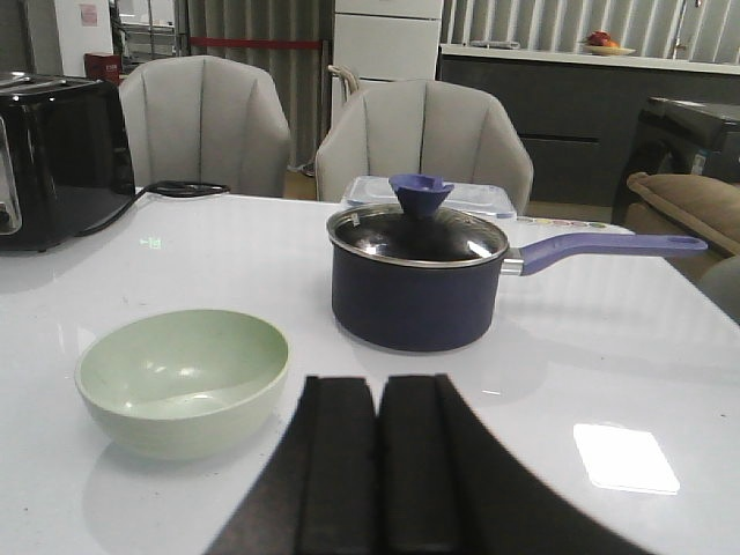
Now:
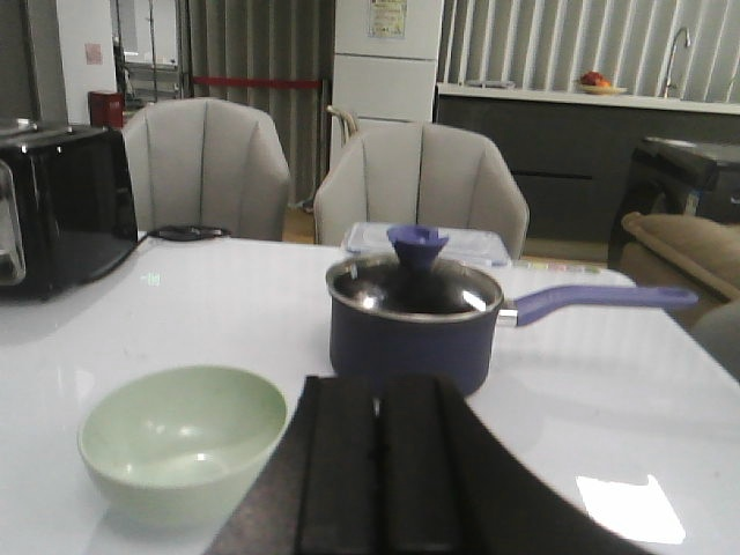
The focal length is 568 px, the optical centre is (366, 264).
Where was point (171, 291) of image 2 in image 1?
[171, 243]
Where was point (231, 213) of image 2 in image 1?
[231, 169]
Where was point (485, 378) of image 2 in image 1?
[488, 325]
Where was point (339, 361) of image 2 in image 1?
[341, 308]
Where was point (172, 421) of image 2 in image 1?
[172, 362]
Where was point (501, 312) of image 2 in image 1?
[506, 260]
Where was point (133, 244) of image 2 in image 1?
[131, 198]
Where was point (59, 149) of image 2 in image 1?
[52, 99]
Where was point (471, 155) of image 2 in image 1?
[475, 112]
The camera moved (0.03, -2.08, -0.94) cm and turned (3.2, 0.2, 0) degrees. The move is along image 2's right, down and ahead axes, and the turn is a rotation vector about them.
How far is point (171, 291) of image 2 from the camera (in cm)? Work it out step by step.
Same point in image 1: (171, 243)
Lens distortion: small
Without the rotation = (171, 243) rotated by (-3.2, -0.2, 0) degrees = (169, 275)
Disparity in y = 275 - 291 = -16 px
Pixels from centre = 275 - 264 = 11 px
Depth = (focal length × move down - pixels from centre × move ahead) / disparity = (568 × (-2.08) - 11 × (-0.94)) / (-16) = (-1181.44 - (-10.34)) / (-16) = -1171.1 / (-16) = 73.2 cm
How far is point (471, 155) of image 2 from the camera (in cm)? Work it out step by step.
Same point in image 1: (475, 112)
Lens distortion: small
Without the rotation = (475, 112) rotated by (-3.2, -0.2, 0) degrees = (472, 146)
Disparity in y = 146 - 155 = -9 px, too small to triangulate
Depth ≈ 137.0 cm
